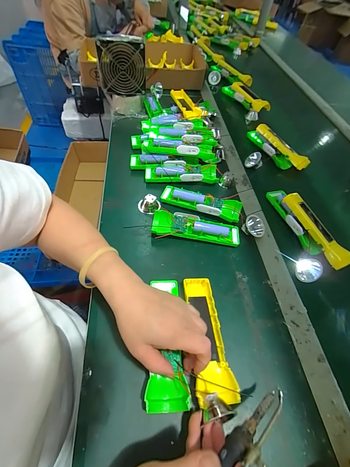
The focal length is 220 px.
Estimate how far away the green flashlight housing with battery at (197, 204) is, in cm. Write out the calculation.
Opposite edges: (161, 193), (240, 213)
Real span ≈ 16.9 cm
Apparent span = √((240 − 161)² + (213 − 193)²) = 81 px
Depth = focal length × real span / apparent span = 220 × 16.9 / 81 = 45.9 cm
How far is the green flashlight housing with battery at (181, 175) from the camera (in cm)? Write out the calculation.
Opposite edges: (144, 174), (216, 174)
Real span ≈ 16.5 cm
Apparent span = 216 − 144 = 72 px
Depth = focal length × real span / apparent span = 220 × 16.5 / 72 = 50.4 cm
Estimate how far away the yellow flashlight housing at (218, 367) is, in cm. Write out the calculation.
Opposite edges: (205, 278), (219, 398)
Real span ≈ 16.9 cm
Apparent span = √((219 − 205)² + (398 − 278)²) = 121 px
Depth = focal length × real span / apparent span = 220 × 16.9 / 121 = 30.7 cm
